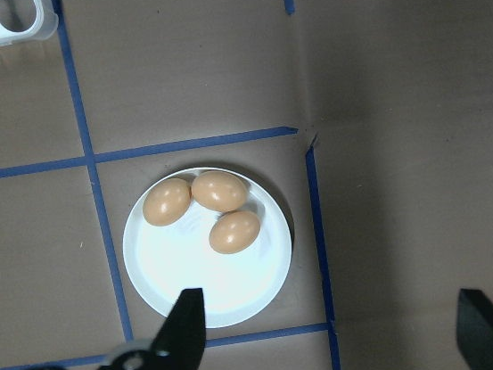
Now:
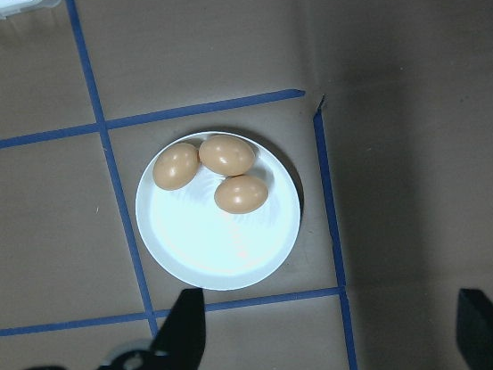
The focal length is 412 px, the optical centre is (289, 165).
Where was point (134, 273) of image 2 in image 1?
[117, 310]
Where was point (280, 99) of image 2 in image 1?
[273, 136]
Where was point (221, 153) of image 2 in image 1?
[214, 189]
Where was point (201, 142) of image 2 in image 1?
[194, 177]
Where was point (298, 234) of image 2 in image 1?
[289, 268]
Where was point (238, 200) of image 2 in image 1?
[231, 237]
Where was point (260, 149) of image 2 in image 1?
[253, 185]
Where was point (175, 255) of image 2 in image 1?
[162, 292]
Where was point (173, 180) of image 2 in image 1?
[164, 216]
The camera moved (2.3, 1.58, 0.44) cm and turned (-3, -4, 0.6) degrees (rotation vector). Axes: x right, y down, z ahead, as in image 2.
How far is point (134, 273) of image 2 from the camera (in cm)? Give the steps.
In image 1: (117, 310)
Lens distortion: small
Corrected for the turn = (117, 310) rotated by (3, 4, -0.6) degrees = (154, 284)
Parallax in x = 154 - 134 = 20 px
Pixels from centre = 154 - 289 = -135 px
Depth = (focal length · move right - pixels from centre · move ahead) / parallax = (412 · 2.3 - (-135) · 0.44) / 20 = (947.6 - (-59.4)) / 20 = 1007 / 20 = 50.4 cm
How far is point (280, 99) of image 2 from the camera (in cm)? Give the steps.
In image 1: (273, 136)
Lens distortion: small
Corrected for the turn = (273, 136) rotated by (3, 4, -0.6) degrees = (301, 114)
Parallax in x = 301 - 280 = 21 px
Pixels from centre = 301 - 289 = 12 px
Depth = (focal length · move right - pixels from centre · move ahead) / parallax = (412 · 2.3 - 12 · 0.44) / 21 = (947.6 - 5.28) / 21 = 942.32 / 21 = 44.9 cm
